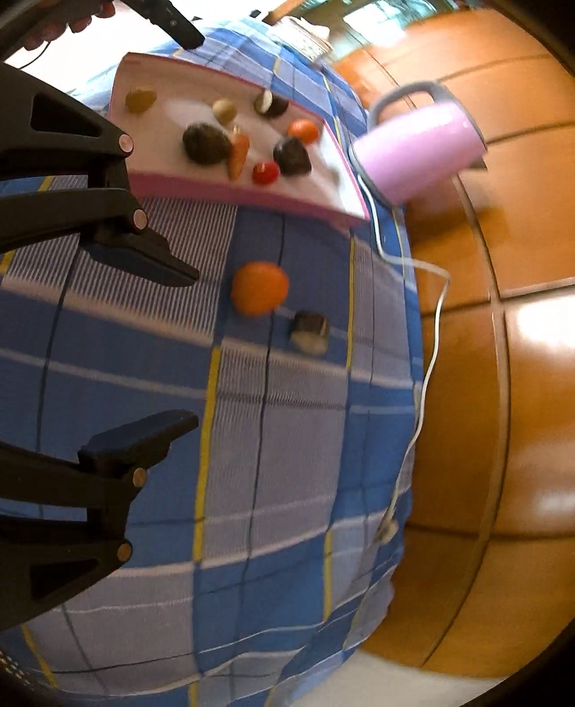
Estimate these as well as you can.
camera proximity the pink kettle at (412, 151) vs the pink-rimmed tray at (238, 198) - the pink-rimmed tray
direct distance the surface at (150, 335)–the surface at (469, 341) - 45.2 centimeters
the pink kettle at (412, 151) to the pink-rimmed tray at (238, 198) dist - 32.9 centimeters
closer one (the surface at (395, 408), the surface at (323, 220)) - the surface at (323, 220)
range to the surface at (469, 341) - 35.6 centimeters
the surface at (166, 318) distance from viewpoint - 16.2 centimeters
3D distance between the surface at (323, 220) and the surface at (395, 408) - 24.8 centimeters
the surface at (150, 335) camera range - 15.4 centimeters
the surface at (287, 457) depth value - 21.4 centimeters
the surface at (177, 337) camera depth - 16.6 centimeters
